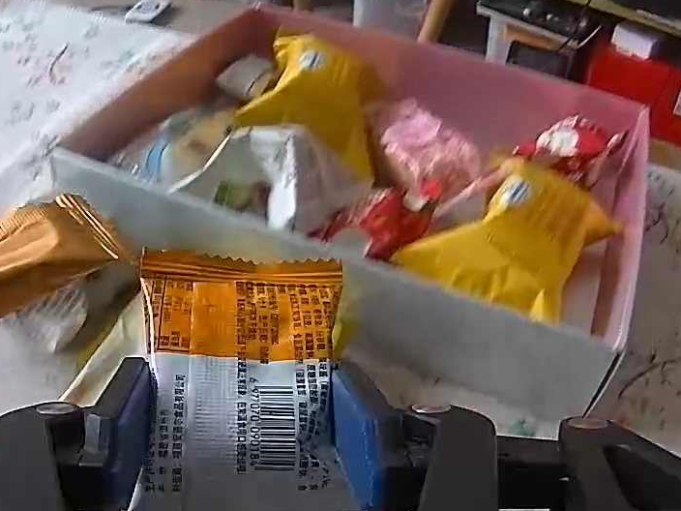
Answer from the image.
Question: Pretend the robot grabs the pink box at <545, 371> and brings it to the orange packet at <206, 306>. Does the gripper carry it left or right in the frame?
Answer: Left

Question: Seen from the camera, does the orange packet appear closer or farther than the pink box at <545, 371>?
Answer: Closer

